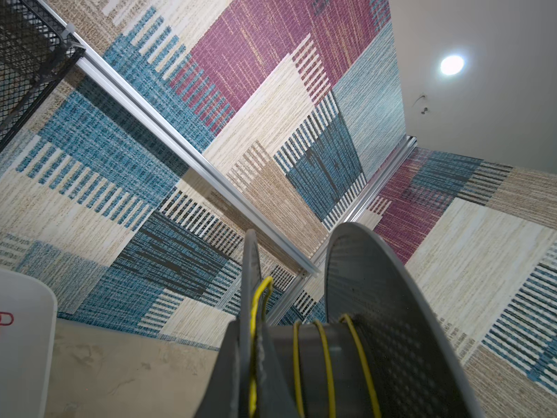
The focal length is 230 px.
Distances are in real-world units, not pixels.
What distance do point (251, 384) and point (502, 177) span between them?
2.969 ft

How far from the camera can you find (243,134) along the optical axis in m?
0.50

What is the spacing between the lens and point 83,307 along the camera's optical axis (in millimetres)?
437

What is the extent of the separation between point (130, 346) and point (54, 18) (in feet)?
1.77

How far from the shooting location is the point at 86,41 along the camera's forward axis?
0.970 ft

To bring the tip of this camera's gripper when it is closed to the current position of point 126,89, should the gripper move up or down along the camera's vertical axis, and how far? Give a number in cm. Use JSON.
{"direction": "up", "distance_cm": 21.0}

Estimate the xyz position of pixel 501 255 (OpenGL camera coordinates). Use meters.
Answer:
(0.533, -0.103, -0.645)

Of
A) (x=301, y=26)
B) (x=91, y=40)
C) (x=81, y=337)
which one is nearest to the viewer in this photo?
(x=91, y=40)

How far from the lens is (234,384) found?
0.200 feet

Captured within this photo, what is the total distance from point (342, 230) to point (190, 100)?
1.260 ft

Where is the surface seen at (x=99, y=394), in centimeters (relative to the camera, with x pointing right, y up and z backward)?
(-29.0, -28.2, -35.3)

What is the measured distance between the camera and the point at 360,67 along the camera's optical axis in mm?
612

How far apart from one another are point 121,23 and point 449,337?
2.903ft

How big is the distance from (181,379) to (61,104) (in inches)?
21.94

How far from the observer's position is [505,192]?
0.70m

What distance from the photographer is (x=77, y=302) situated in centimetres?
42.8

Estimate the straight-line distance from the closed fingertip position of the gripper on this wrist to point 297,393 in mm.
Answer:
44

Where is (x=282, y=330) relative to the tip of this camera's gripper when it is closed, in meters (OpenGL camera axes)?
(0.014, -0.014, -0.037)

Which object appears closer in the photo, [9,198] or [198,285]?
[9,198]

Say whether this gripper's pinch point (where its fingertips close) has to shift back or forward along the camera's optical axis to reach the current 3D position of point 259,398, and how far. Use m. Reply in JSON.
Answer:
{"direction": "back", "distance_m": 0.030}

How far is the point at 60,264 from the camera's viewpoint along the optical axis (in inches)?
15.20

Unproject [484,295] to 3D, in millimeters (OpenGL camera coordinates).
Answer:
(478, -189, -624)

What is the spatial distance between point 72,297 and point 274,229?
449 mm

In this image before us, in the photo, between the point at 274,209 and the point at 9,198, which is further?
the point at 274,209

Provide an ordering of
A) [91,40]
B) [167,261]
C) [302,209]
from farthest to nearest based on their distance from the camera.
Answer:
[302,209], [167,261], [91,40]

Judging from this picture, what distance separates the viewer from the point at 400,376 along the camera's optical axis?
0.335ft

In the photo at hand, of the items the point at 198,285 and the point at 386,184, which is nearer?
the point at 198,285
